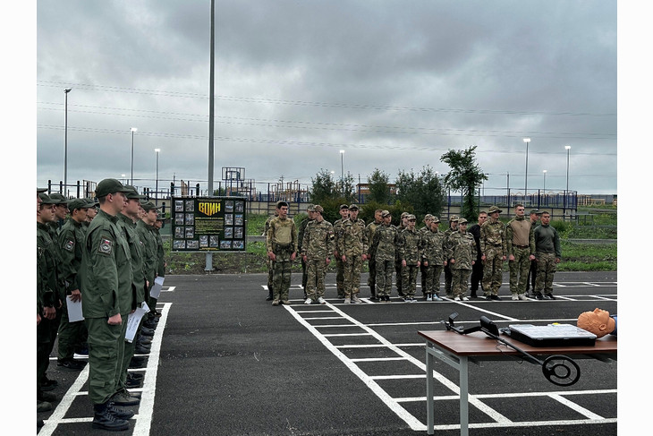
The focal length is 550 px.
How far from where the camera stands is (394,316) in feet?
36.4

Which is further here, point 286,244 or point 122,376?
point 286,244

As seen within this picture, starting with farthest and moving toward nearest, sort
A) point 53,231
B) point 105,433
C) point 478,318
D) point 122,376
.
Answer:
point 478,318
point 53,231
point 122,376
point 105,433

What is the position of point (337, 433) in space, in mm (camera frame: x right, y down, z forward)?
(97, 1863, 4758)

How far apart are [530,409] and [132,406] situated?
13.0 ft

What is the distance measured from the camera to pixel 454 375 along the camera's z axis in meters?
6.70

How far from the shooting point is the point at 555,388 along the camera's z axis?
613cm

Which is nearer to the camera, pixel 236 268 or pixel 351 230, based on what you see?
pixel 351 230

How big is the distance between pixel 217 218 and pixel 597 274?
45.7 ft

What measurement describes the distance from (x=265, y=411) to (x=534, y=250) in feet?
34.5

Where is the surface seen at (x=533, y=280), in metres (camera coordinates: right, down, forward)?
(5.33, 1.61, 14.16)

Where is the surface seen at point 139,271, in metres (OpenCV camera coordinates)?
(-2.07, 0.59, 6.08)

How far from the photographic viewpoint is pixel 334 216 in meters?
30.3

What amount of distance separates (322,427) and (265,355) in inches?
114

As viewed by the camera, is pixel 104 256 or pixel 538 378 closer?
pixel 104 256

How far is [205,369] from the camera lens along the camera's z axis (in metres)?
6.93

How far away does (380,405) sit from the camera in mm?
5551

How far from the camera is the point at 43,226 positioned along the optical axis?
6305 mm

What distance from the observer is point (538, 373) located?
6781 millimetres

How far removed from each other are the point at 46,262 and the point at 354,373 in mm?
3800

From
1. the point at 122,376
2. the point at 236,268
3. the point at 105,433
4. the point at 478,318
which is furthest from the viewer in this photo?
the point at 236,268

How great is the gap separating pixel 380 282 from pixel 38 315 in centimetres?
887

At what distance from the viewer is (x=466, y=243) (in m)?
13.6
